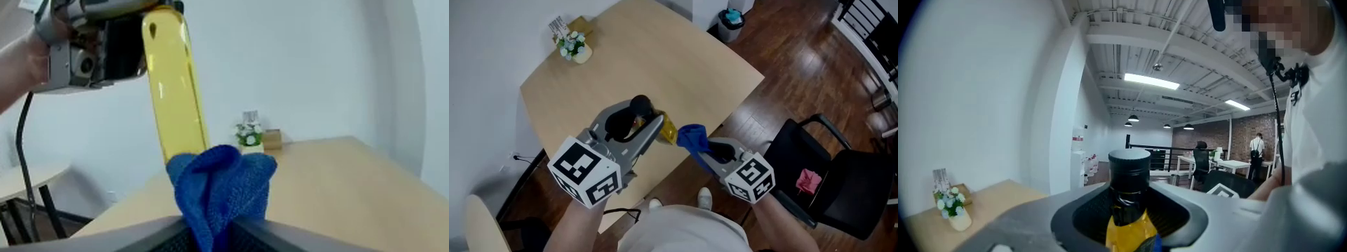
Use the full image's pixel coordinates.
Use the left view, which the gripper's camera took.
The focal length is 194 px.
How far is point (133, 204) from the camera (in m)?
0.60
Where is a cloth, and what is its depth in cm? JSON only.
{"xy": [213, 207], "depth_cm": 9.8}
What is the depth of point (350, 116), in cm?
93.9
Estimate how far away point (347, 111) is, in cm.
94.0
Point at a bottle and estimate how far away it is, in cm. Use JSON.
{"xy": [172, 84], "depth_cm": 15.2}
